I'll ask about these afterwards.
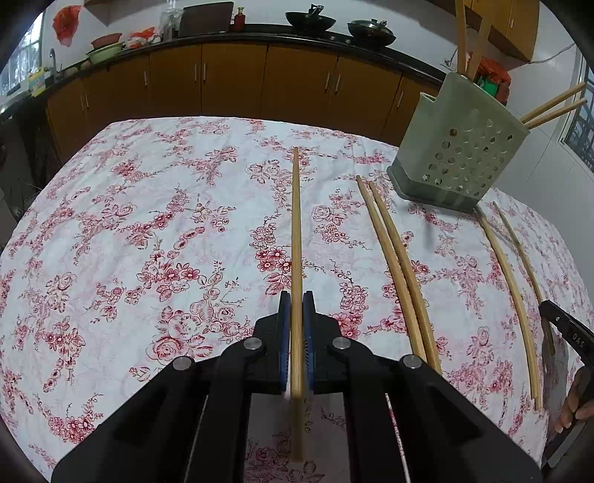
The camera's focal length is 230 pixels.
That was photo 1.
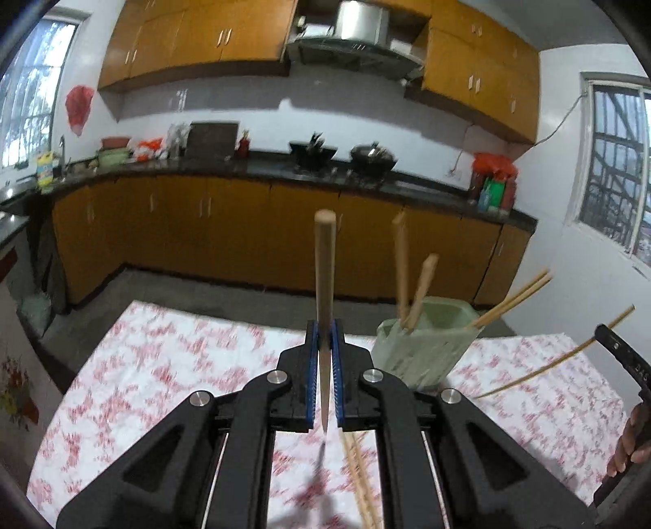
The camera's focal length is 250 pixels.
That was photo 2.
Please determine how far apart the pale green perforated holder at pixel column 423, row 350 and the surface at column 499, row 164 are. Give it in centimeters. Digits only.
211.8
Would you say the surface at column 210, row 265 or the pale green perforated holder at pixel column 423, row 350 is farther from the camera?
surface at column 210, row 265
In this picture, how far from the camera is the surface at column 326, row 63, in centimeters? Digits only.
139.7
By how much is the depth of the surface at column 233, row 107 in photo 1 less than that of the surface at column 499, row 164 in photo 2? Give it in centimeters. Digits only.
43.6
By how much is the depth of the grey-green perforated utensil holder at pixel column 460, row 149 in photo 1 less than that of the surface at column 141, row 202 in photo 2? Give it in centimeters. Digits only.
112.0
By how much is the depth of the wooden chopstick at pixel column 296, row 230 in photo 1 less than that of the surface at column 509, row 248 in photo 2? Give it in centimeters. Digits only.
136.6
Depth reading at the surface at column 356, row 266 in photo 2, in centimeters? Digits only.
155.5
